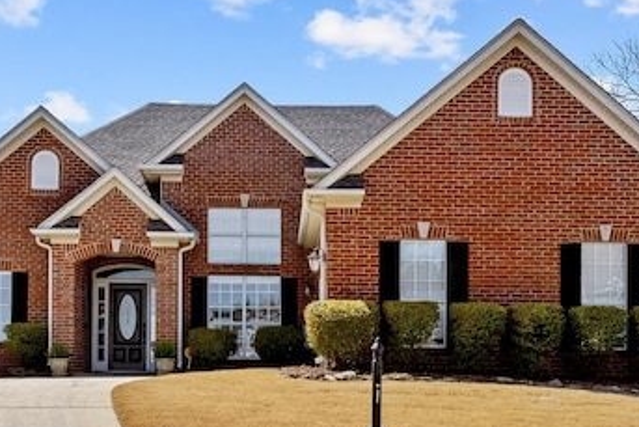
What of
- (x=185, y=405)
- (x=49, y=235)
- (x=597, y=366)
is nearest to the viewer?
(x=185, y=405)

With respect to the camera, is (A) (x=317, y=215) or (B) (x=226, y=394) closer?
(B) (x=226, y=394)

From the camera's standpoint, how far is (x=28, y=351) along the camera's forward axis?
2981 centimetres

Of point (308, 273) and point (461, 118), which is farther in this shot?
point (308, 273)

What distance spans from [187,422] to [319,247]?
37.7 ft

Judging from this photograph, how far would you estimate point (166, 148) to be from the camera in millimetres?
31376

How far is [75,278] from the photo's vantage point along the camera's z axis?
29.6 metres

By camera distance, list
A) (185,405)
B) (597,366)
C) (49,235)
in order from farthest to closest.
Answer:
(49,235), (597,366), (185,405)

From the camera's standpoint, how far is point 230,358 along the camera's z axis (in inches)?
1198

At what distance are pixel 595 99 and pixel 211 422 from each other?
36.7ft

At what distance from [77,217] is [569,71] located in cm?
1165

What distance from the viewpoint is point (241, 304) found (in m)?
31.0

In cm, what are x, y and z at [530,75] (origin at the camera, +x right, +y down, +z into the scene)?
(402, -263, 2460)

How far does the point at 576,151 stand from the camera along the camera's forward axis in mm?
24582

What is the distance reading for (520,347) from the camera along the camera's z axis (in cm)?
2386

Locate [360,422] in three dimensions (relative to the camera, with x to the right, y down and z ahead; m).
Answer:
(0.54, 2.74, 17.09)

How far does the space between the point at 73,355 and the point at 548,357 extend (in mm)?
11308

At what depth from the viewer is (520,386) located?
2163 centimetres

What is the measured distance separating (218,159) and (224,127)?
79 cm

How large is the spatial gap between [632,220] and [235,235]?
10.6 m

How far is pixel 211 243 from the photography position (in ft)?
103

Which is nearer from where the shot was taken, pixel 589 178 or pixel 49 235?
pixel 589 178

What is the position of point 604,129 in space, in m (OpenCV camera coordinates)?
(5.42, -1.60, 24.58)
